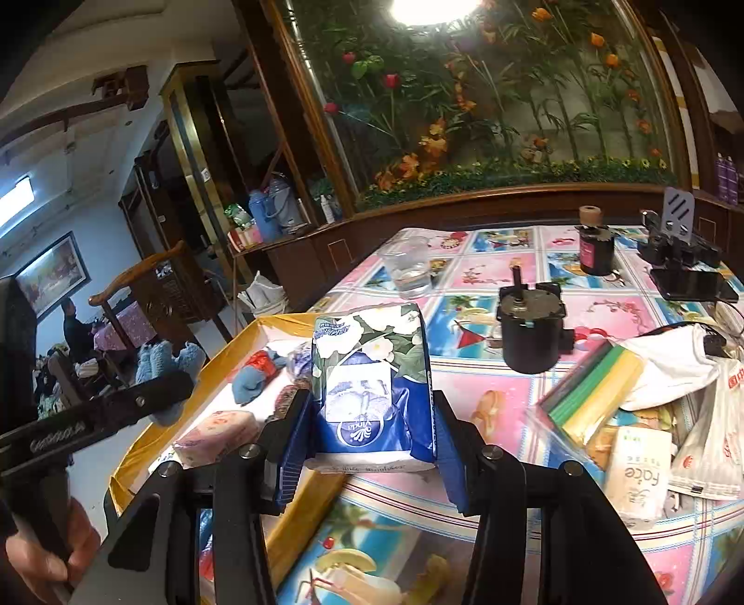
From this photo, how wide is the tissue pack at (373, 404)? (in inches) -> 1.9 in
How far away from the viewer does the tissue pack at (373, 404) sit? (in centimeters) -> About 10.9 cm.
